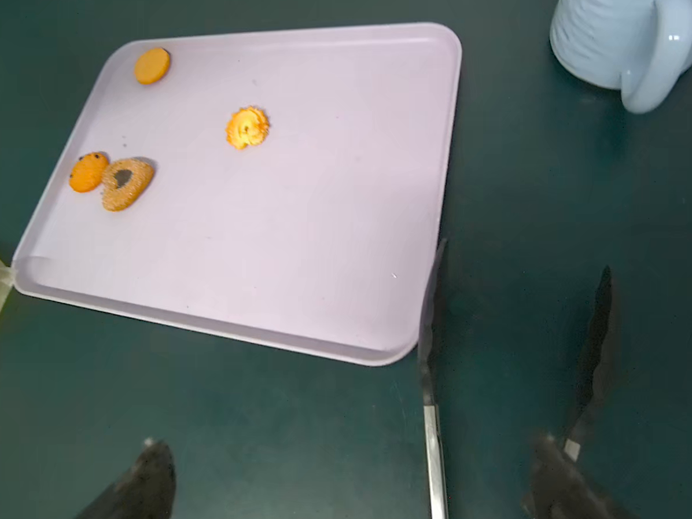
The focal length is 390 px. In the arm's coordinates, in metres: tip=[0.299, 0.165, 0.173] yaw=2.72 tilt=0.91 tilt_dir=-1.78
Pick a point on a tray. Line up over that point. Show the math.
Tray: pixel (271, 243)
Going straight down, the gripper lands at: (417, 448)
Offset right in the picture ~ -0.106 m
Offset up in the picture ~ 0.133 m
Picture right, in the arm's axes = (cos(yaw), sin(yaw)) = (cos(2.72), sin(2.72)) = (-0.912, 0.409)
Picture up, in the arm's axes = (-sin(yaw), cos(yaw)) = (-0.409, -0.912)
Move = offset right * picture right + offset up * picture up = -0.106 * (-0.912, 0.409) + 0.133 * (-0.409, -0.912) = (0.042, -0.165) m
New position = tip + move = (0.299, 0.165) + (0.042, -0.165) = (0.341, 0.000) m
Length of the move = sqrt(0.042**2 + (-0.165)**2) = 0.170 m
Lined up already (within 0.02 m)? 0.170 >= 0.02, so no
